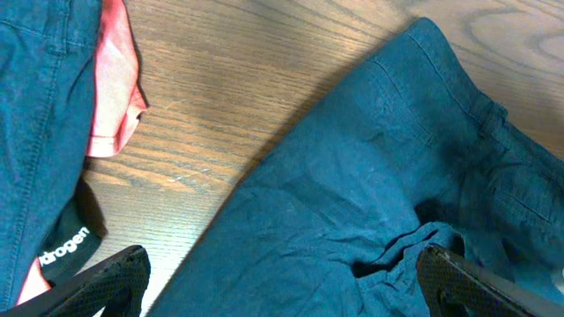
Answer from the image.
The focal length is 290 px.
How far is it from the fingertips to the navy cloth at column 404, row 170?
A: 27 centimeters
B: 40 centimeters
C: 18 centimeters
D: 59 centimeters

A

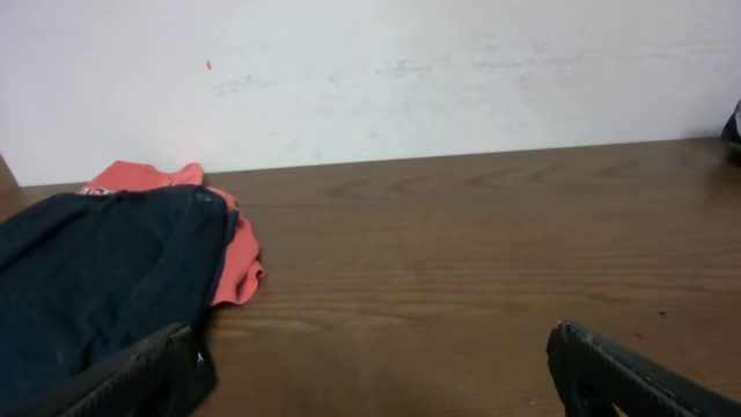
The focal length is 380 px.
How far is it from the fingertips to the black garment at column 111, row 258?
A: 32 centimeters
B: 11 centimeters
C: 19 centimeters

A

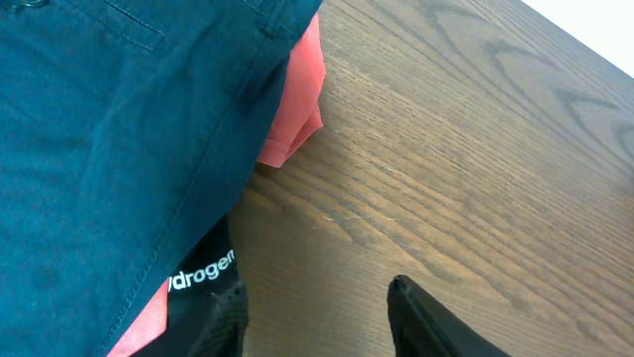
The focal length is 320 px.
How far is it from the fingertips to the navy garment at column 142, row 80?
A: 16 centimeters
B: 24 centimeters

A

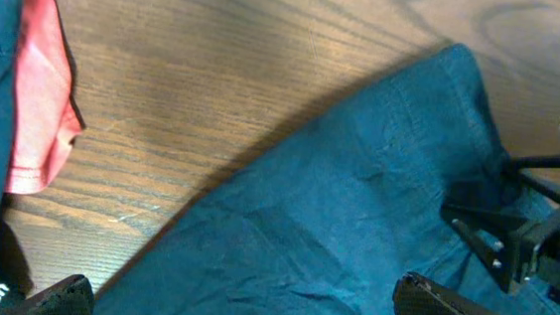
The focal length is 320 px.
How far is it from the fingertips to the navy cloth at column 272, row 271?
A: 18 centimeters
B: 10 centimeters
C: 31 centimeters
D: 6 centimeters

A

